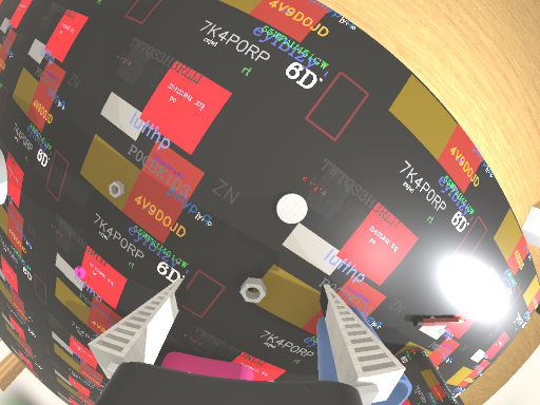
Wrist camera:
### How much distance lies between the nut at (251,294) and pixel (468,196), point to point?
23.3 cm

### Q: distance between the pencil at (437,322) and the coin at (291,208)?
22.3 cm

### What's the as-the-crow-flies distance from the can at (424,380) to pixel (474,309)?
12.5 cm

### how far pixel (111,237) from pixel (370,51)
28.9 cm

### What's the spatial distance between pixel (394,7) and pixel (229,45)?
110.4 cm

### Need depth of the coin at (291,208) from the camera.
18.1 cm

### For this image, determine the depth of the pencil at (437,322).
20.0 cm

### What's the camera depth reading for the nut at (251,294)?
19.7 cm

